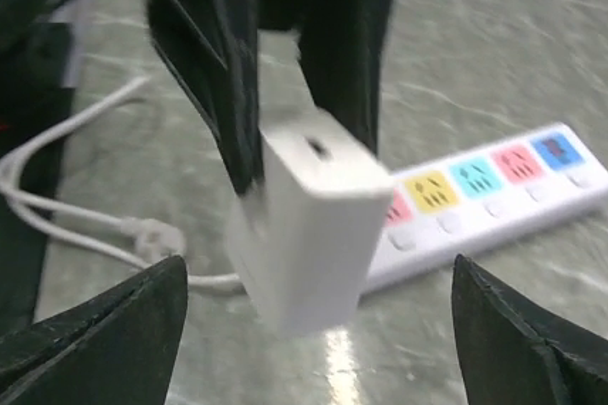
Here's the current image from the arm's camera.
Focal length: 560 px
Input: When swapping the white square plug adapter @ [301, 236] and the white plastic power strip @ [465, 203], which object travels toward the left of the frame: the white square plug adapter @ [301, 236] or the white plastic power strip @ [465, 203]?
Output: the white plastic power strip
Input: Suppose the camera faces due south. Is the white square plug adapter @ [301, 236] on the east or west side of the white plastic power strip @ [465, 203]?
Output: east
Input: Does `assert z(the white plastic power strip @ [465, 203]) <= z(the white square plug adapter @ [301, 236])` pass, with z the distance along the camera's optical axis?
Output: no
